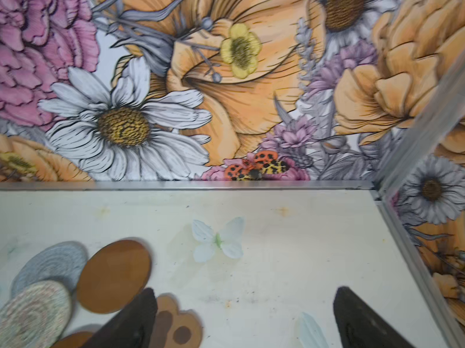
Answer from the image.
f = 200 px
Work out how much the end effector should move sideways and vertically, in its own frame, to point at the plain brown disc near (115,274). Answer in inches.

In gripper coordinates, pointing the fingers straight at the plain brown disc near (115,274) calls for a shift of 8.3 inches to the left and 7.1 inches down.

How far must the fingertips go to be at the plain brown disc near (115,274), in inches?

Looks like 12.8 inches.

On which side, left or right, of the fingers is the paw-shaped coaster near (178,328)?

Should be left.

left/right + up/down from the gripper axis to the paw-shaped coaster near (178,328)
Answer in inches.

Move 3.7 inches to the left and 8.1 inches down.

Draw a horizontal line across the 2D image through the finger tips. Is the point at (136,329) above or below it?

In the 2D image, the point at (136,329) is below the finger tips.

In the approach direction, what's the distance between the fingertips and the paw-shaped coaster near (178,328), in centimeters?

10.3 centimeters.

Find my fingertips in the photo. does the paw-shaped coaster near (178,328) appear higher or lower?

In the photo, the paw-shaped coaster near (178,328) appears lower than the fingertips.

